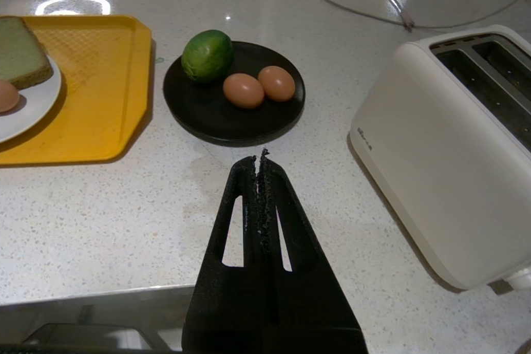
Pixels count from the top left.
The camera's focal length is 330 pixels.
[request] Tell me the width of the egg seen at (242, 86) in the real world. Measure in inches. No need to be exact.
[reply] 2 inches.
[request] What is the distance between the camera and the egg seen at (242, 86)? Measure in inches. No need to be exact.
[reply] 17 inches.
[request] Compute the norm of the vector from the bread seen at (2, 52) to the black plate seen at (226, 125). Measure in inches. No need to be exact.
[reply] 13 inches.
